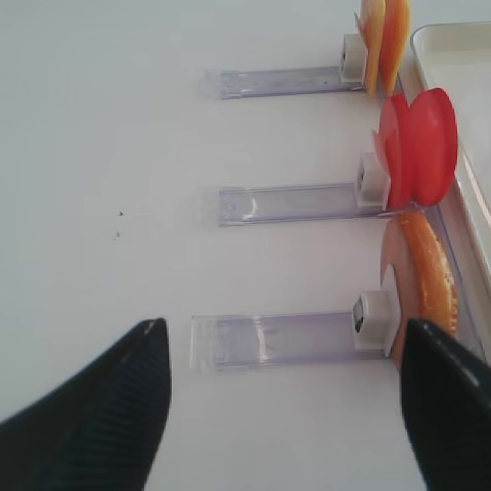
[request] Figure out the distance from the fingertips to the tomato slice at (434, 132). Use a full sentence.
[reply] The Euclidean distance from the gripper fingertips to the tomato slice at (434, 132) is 9.7 in.
